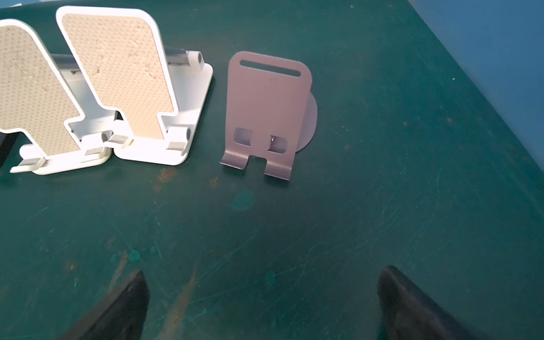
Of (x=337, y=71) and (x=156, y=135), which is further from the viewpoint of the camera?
(x=337, y=71)

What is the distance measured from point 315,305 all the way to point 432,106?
7.79 inches

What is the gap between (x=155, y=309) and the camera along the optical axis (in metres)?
0.15

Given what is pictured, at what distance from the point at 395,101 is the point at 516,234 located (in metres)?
0.13

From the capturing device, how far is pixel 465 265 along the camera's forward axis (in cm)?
17.3

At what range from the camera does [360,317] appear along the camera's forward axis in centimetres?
15.8

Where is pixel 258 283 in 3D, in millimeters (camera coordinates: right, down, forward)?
(-10, 71, 163)

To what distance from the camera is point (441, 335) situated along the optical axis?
0.229ft

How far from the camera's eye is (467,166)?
0.673 feet

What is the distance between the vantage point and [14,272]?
160 millimetres

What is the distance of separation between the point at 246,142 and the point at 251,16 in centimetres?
18.5

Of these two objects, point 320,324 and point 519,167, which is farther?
point 519,167

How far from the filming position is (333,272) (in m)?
0.17

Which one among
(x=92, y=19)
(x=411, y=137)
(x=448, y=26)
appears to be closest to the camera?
(x=92, y=19)

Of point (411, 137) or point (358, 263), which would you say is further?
point (411, 137)

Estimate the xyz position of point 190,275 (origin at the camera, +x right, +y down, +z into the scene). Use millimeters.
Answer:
(-56, 68, 163)

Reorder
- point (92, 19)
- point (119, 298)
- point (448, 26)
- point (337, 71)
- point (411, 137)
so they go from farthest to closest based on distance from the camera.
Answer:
1. point (448, 26)
2. point (337, 71)
3. point (411, 137)
4. point (92, 19)
5. point (119, 298)

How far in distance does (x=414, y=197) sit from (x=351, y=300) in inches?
3.50

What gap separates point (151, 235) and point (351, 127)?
7.37 inches

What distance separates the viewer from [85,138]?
18.9 cm

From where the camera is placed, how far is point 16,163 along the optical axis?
0.640 feet

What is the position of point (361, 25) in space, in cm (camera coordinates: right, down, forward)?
(10.6, -16.2, 28.3)

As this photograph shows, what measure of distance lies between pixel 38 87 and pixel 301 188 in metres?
0.20
